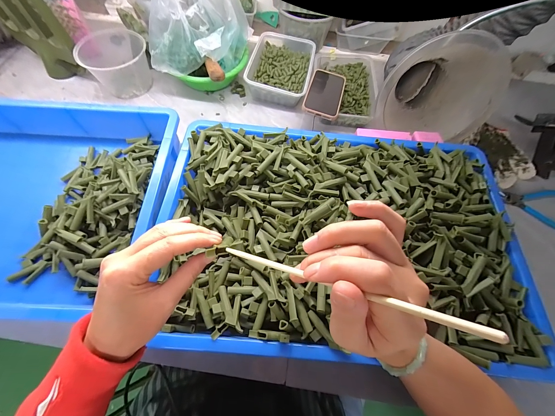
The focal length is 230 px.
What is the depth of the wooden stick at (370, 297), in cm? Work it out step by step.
Opposite edges: (229, 253), (508, 339)
Physical span: about 19.6 cm
Apparent span = sqrt((508 - 229)^2 + (339 - 253)^2) = 292 px
Distance = focal length * physical span / apparent span = 230 * 19.6 / 292 = 15.4 cm
